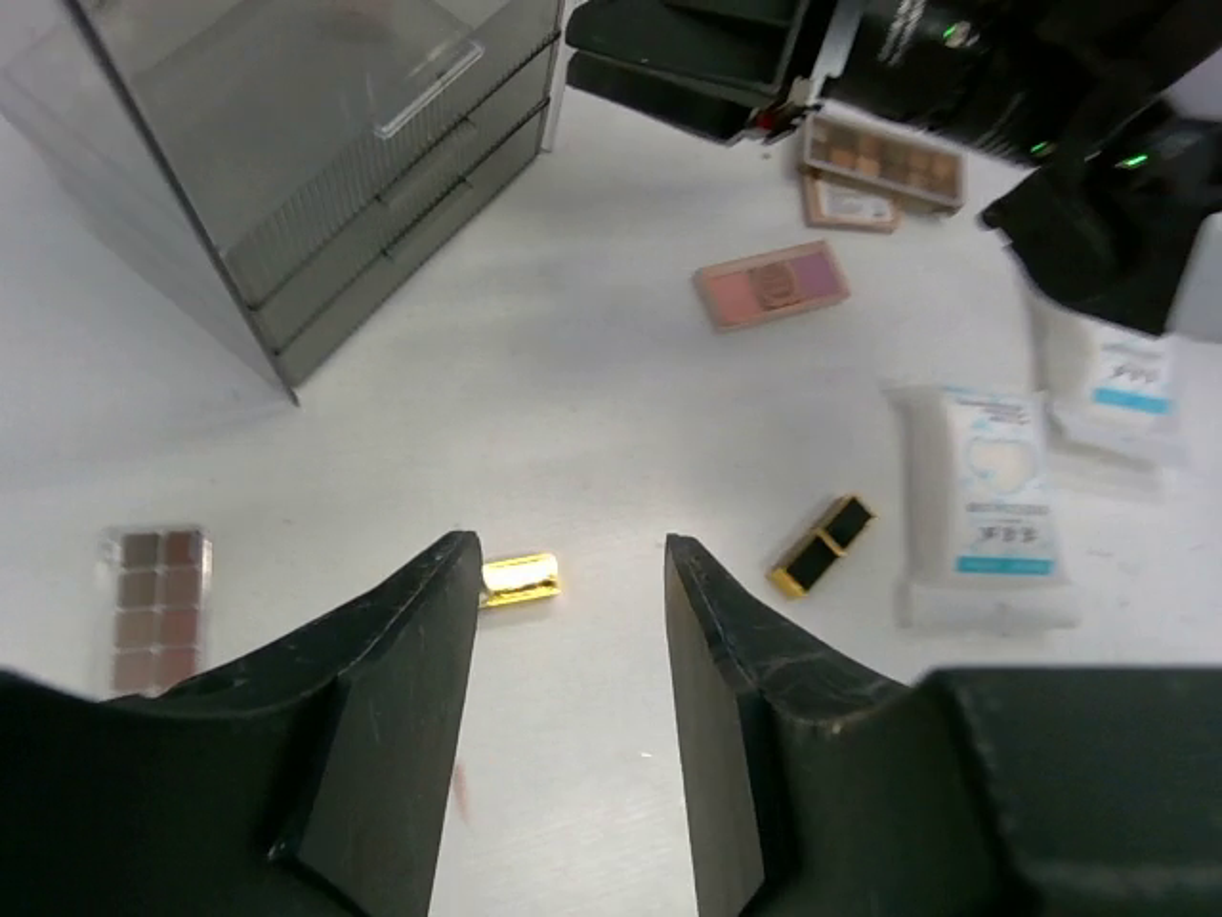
how big is the brown palette @ 923,172 lengthwise
In centimetres, please.
12.8

distance from camera to the brown palette @ 923,172? In centimetres, please.
56.0

What depth does the camera see the pink palette @ 749,291 at? In centimetres, please.
51.7

